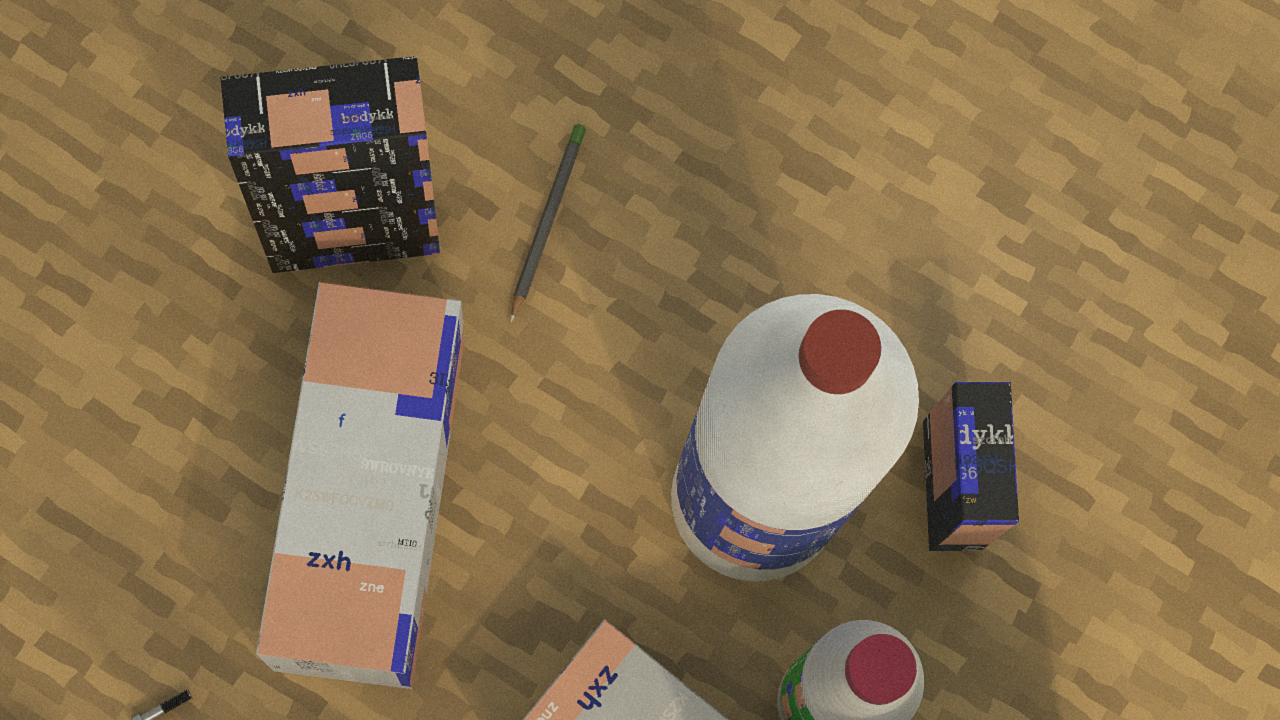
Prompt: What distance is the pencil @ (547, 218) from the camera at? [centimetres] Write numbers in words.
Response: one hundred fourteen centimetres

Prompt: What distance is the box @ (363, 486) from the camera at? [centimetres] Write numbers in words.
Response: one hundred three centimetres

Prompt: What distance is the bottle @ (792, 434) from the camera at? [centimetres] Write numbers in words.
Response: eighty-six centimetres

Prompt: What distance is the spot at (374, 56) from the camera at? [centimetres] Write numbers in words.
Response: one hundred seventeen centimetres

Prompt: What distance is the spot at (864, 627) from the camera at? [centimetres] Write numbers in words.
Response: ninety-eight centimetres

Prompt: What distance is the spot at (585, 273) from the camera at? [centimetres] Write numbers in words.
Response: one hundred fourteen centimetres

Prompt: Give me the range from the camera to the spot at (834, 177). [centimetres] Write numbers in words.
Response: one hundred seventeen centimetres

